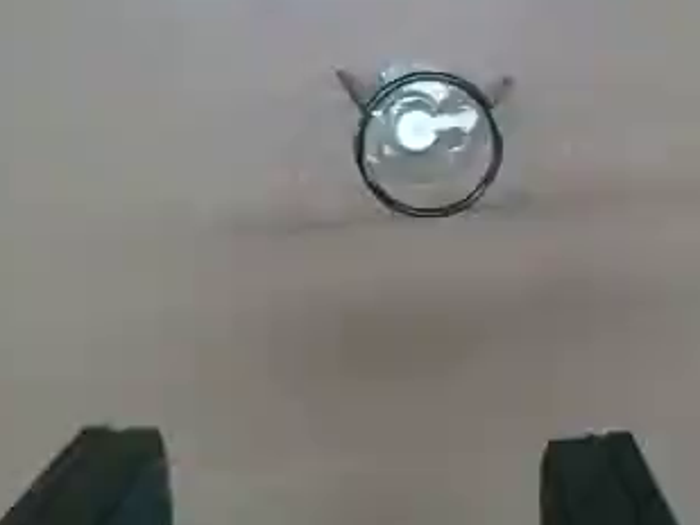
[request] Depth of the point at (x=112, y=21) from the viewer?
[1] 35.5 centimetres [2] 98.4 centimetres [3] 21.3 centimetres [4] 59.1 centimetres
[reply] [4] 59.1 centimetres
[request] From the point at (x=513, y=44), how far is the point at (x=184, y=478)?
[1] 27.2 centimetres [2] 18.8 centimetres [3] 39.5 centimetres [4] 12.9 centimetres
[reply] [3] 39.5 centimetres
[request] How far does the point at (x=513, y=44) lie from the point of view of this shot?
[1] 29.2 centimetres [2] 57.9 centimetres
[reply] [2] 57.9 centimetres
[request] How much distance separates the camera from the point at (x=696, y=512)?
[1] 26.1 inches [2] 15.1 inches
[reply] [1] 26.1 inches
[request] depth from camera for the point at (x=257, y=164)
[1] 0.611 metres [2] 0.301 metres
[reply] [1] 0.611 metres
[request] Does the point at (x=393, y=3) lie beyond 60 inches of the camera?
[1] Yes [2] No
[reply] [2] No
